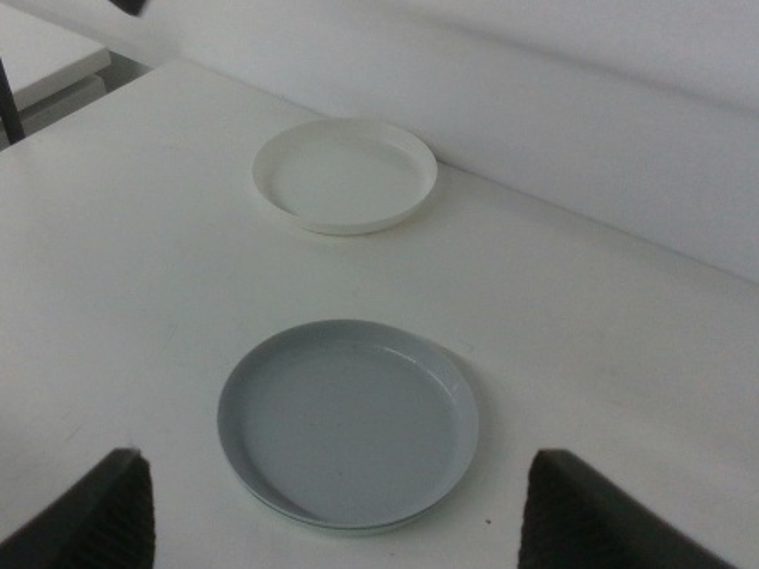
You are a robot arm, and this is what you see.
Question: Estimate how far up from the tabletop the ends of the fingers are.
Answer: 35.4 centimetres

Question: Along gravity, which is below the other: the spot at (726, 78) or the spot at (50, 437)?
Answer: the spot at (50, 437)

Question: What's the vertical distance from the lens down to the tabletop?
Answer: 46.1 centimetres

